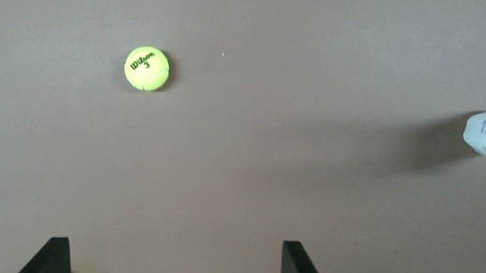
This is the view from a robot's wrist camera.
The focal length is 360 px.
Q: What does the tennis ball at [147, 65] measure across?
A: 66 millimeters
